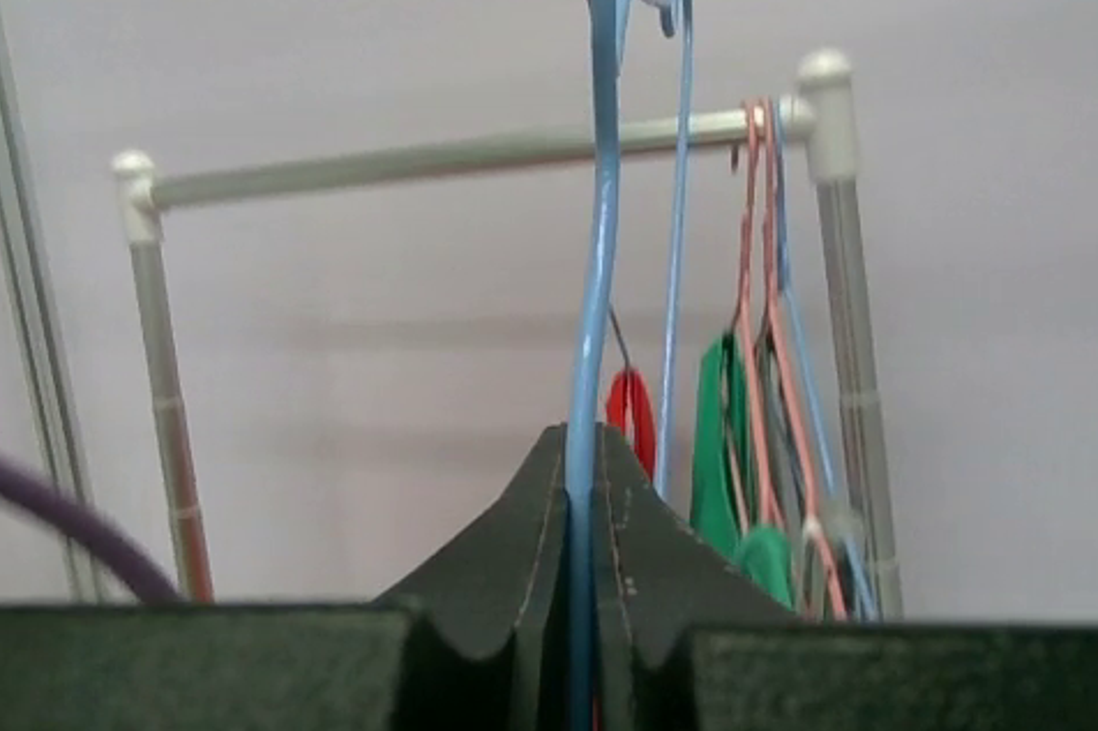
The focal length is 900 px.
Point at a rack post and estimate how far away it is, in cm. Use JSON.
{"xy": [831, 148], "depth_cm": 45.6}
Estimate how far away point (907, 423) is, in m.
0.67
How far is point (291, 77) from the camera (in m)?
0.79
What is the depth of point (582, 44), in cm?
69.4
